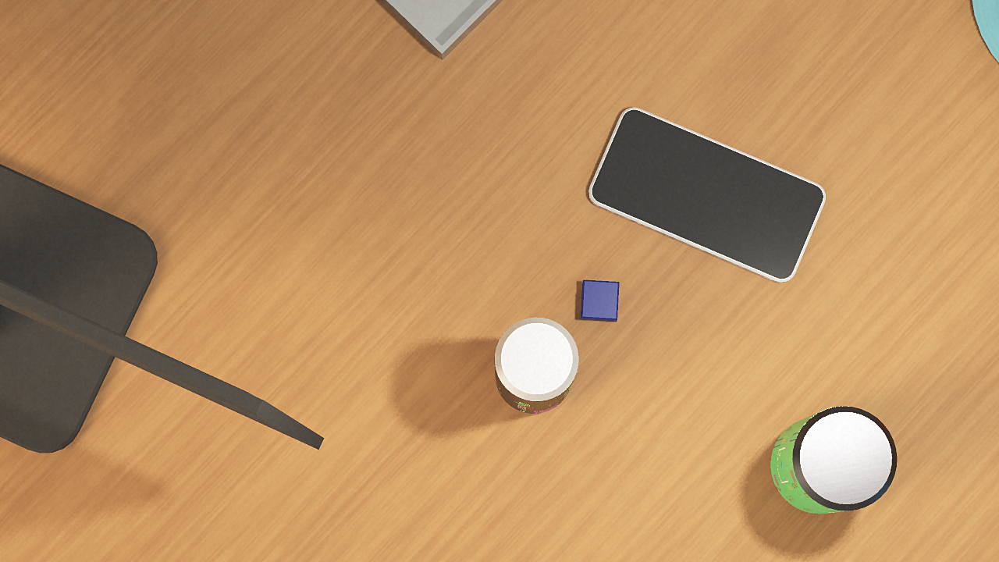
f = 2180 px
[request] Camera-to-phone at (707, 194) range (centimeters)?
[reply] 151 cm
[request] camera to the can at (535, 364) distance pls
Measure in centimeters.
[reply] 137 cm
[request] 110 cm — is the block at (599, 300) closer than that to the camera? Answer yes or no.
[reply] no
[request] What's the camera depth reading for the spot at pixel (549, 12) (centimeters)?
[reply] 153 cm
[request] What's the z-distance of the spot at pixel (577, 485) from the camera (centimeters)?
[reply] 149 cm
